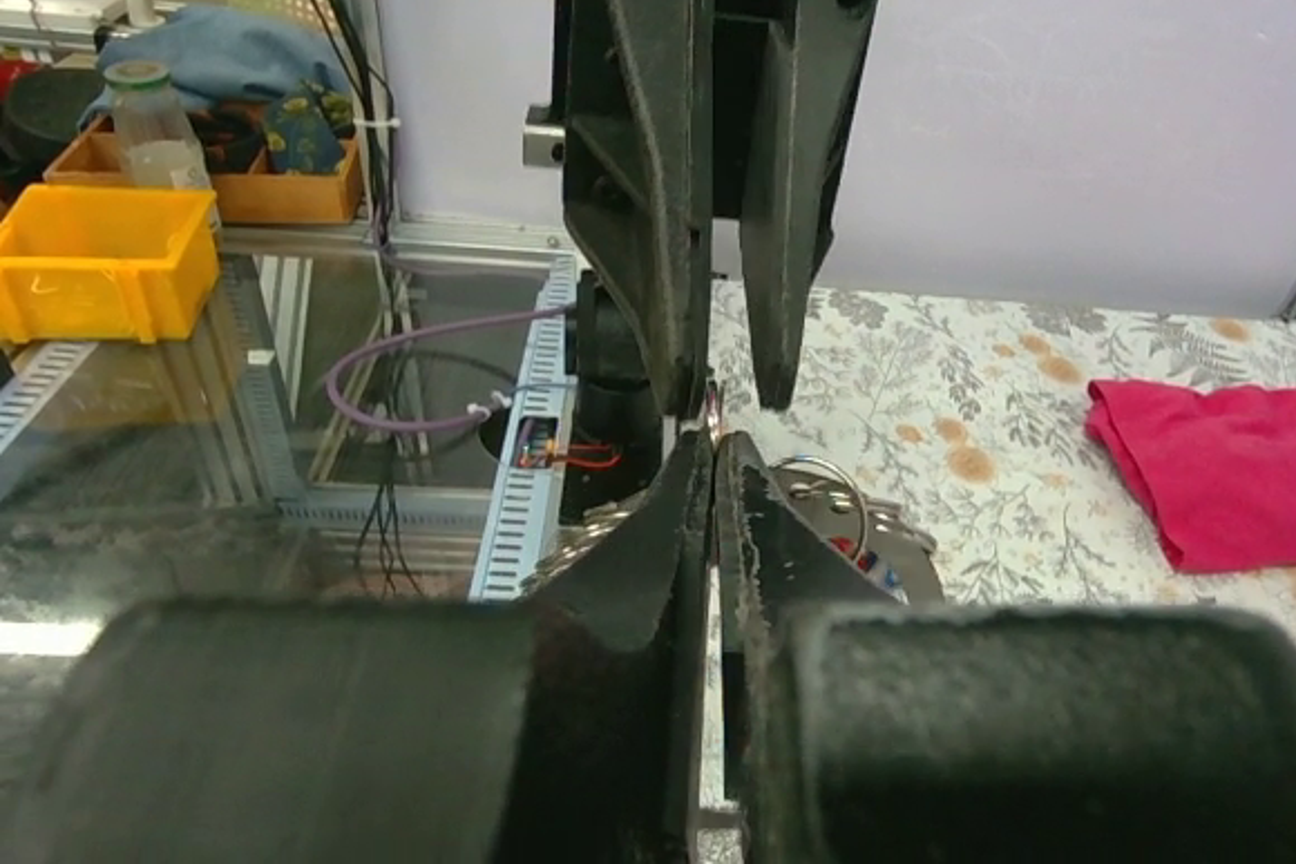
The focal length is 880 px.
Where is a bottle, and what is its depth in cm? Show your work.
Pixel: (162, 150)
Edge pixels: (139, 62), (169, 185)
Size in the image = √((169 − 139)² + (185 − 62)²) = 127 px
True size ≈ 10.2 cm
Depth = focal length × true size / size in the image = 880 × 10.2 / 127 = 70.7 cm
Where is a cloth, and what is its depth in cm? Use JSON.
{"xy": [1254, 478], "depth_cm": 67.0}
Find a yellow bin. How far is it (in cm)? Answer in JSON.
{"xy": [101, 262], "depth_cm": 64.6}
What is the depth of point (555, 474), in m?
0.64
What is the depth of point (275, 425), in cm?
64.7
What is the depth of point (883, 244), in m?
0.94
